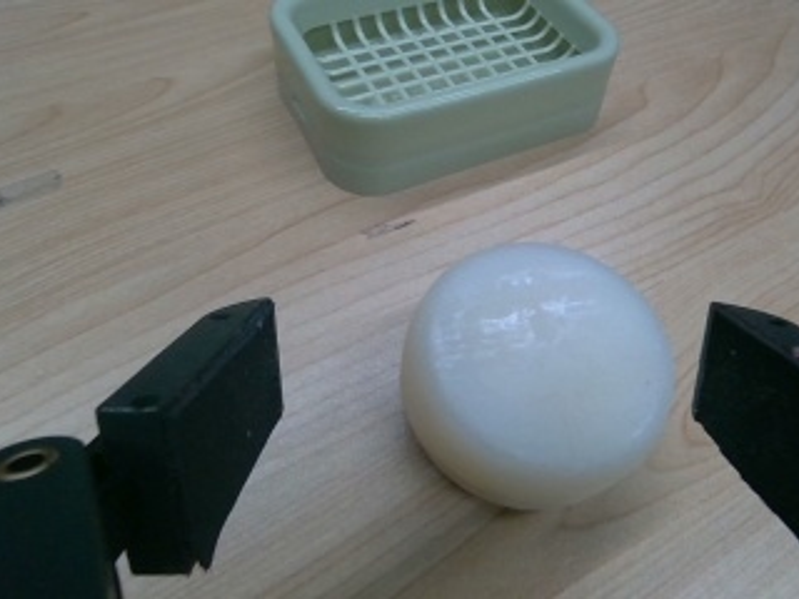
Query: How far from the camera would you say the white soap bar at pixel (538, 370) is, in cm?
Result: 12.1 centimeters
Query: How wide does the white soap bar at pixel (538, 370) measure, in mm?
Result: 64 millimeters
